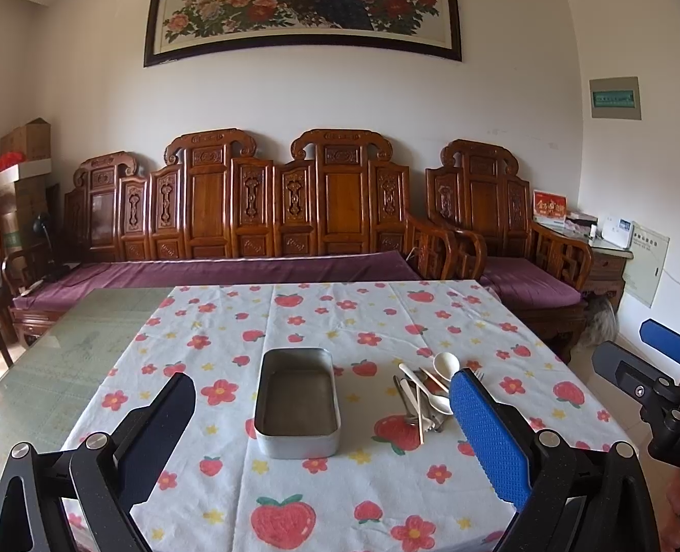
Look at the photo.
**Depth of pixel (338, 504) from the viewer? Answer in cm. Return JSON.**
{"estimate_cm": 32.4}

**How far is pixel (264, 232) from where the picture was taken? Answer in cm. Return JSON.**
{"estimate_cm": 155.0}

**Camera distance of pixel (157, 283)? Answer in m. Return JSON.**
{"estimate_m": 1.210}

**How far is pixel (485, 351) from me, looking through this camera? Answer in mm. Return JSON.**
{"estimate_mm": 646}

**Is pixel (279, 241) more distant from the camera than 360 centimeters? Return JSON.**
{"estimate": false}

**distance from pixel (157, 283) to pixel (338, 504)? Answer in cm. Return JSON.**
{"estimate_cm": 121.8}

